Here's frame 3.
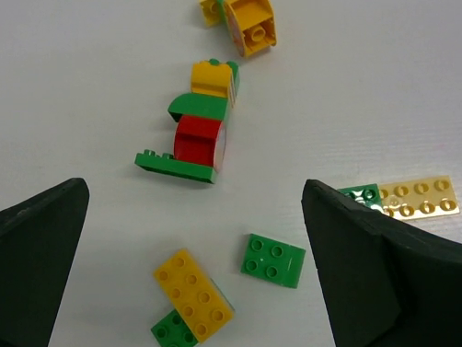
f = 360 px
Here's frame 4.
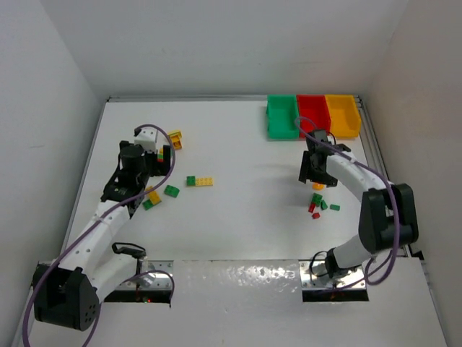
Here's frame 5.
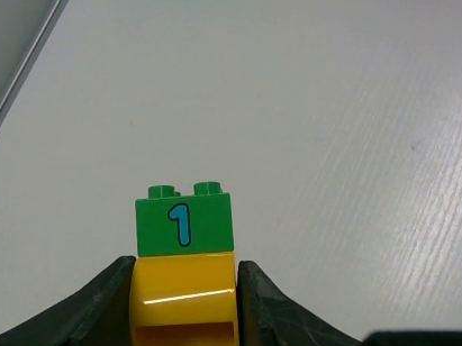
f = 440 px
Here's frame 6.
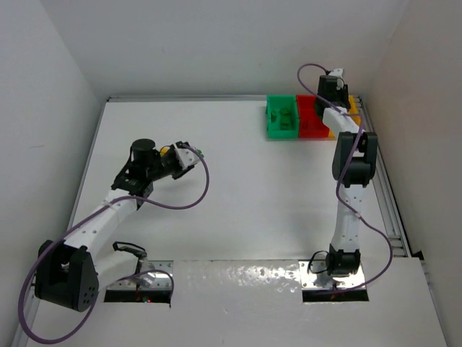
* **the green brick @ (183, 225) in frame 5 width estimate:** 2cm
